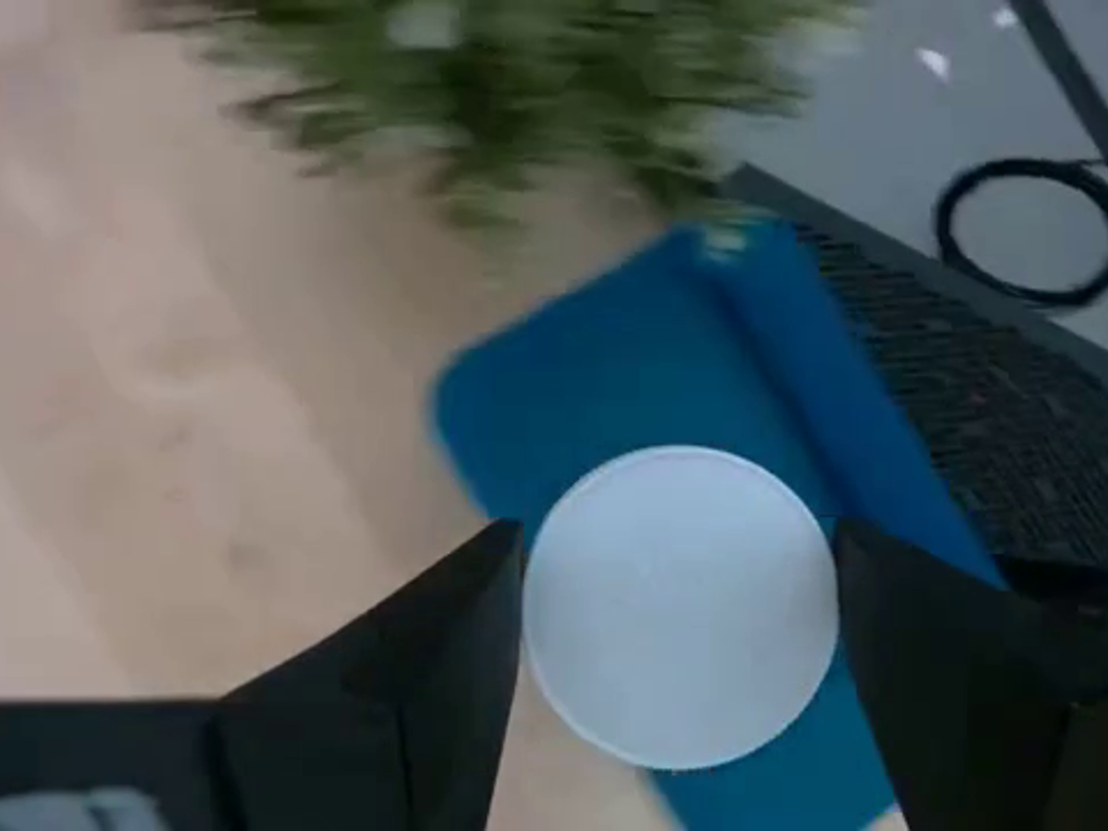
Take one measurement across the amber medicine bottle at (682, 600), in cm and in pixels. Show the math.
Physical size ≈ 4.5 cm
Edge pixels: (682, 446), (682, 769)
Apparent size = 769 - 446 = 323 px
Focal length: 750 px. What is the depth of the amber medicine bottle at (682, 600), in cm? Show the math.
Distance = focal length * physical size / apparent size = 750 * 4.5 / 323 = 10.4 cm
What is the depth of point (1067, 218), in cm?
126.4
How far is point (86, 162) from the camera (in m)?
0.27
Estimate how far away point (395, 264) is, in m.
0.28
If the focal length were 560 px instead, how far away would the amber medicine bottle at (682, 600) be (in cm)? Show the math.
Distance = focal length * physical size / apparent size = 560 * 4.5 / 323 = 7.8 cm
